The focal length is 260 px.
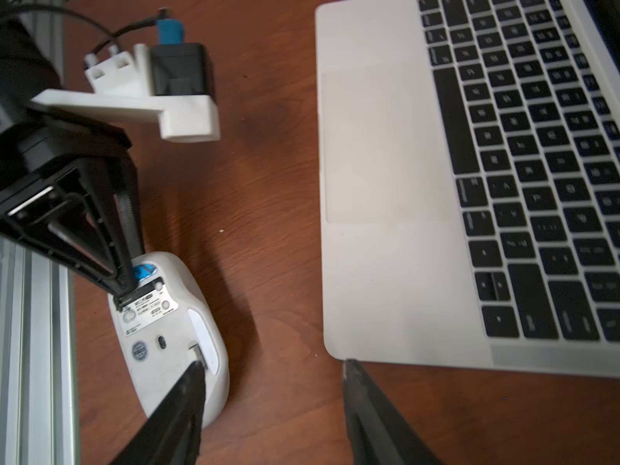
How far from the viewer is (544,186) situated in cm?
19.3

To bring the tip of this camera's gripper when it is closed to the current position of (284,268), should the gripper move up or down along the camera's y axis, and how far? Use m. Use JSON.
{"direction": "up", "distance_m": 0.024}

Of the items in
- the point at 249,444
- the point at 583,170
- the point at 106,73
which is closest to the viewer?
the point at 106,73

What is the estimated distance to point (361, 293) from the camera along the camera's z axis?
0.180 m

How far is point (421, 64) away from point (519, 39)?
0.074 metres

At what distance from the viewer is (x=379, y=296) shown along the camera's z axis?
0.587ft

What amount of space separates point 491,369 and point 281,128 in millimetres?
220

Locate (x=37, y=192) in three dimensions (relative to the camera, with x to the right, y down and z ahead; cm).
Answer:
(-14.3, -1.9, 11.9)

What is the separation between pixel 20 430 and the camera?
0.176m

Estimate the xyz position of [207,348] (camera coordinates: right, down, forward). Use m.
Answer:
(-0.063, 0.065, 0.152)

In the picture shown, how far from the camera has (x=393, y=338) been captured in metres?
0.171

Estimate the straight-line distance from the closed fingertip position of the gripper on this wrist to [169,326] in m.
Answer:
0.096

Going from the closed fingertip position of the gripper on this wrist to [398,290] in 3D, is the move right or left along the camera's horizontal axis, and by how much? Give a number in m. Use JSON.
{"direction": "right", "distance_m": 0.068}

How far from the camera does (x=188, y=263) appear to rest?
206 millimetres

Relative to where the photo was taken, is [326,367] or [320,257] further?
[320,257]

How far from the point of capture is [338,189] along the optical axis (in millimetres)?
207

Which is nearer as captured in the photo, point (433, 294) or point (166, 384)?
point (166, 384)

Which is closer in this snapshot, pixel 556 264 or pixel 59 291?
pixel 556 264

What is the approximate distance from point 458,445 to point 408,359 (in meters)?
0.047

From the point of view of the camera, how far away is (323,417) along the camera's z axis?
0.550 feet

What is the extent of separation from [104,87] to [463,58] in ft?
0.882

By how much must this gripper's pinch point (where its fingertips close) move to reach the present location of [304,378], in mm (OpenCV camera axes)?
(7, 41, 80)

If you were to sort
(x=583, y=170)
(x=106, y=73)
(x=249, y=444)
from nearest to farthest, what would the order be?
(x=106, y=73), (x=249, y=444), (x=583, y=170)

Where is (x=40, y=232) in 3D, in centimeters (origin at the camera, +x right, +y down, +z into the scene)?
(-15.6, 0.0, 13.2)

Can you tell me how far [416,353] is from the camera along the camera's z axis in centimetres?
16.9

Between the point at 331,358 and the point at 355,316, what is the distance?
0.031m

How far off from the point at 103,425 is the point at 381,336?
0.207m
